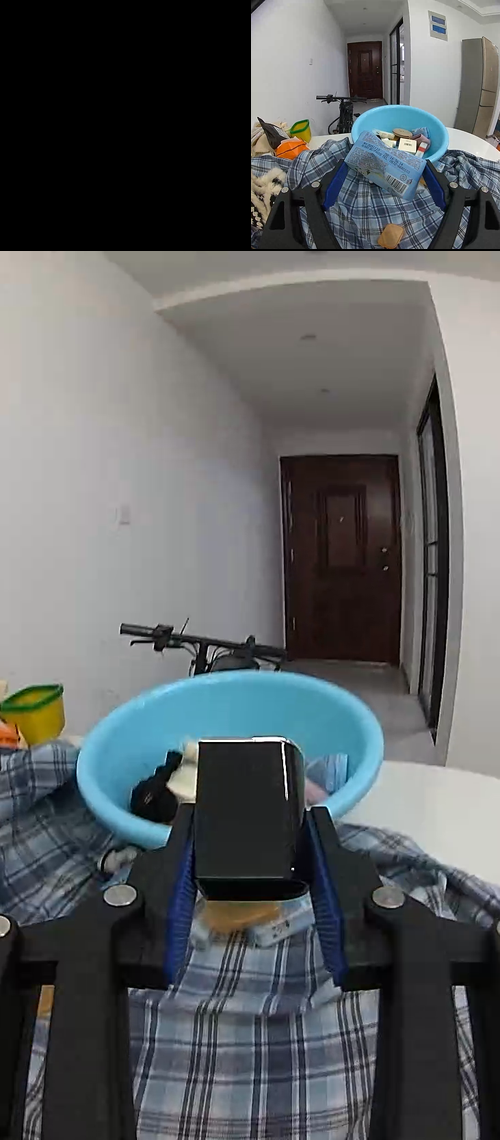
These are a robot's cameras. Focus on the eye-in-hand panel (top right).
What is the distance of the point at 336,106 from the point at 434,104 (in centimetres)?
185.1

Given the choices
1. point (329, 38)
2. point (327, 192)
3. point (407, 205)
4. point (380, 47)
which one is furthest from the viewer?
point (380, 47)

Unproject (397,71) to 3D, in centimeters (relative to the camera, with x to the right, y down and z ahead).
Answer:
(47.5, -119.4, 241.2)

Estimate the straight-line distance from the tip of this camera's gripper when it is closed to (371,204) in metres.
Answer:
0.194

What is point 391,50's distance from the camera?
2661mm

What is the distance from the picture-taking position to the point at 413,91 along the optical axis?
158.6cm

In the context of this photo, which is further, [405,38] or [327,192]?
[405,38]

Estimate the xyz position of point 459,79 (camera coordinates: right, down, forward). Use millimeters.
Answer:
(1369, -775, 1496)

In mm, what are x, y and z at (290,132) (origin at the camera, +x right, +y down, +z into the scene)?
(-418, 33, 466)

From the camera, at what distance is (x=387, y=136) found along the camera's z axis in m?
0.427

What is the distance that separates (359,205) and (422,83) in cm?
167.8

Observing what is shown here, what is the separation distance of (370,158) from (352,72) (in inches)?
168.59

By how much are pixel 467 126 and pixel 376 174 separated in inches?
80.94

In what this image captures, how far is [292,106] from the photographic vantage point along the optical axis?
829 mm

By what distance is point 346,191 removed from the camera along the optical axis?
273mm

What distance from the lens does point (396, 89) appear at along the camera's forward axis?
8.630 ft

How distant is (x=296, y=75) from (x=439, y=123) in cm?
116.6

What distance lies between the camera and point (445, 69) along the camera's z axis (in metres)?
1.433

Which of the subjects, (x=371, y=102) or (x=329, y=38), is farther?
(x=371, y=102)

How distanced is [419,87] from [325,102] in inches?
55.94

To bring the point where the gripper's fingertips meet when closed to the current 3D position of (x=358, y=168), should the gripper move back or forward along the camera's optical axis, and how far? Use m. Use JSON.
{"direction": "back", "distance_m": 0.021}

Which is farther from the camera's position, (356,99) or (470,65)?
(470,65)

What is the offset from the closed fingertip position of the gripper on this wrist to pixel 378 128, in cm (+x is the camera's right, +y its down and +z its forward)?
(0.3, -2.5, 33.9)

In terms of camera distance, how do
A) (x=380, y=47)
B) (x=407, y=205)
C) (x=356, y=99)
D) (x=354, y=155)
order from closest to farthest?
(x=354, y=155) < (x=407, y=205) < (x=356, y=99) < (x=380, y=47)

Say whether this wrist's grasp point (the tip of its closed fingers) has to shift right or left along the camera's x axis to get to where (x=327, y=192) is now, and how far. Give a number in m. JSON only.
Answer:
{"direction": "left", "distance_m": 0.043}

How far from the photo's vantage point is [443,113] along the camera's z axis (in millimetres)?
1757

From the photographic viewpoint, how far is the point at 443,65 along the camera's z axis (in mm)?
1408
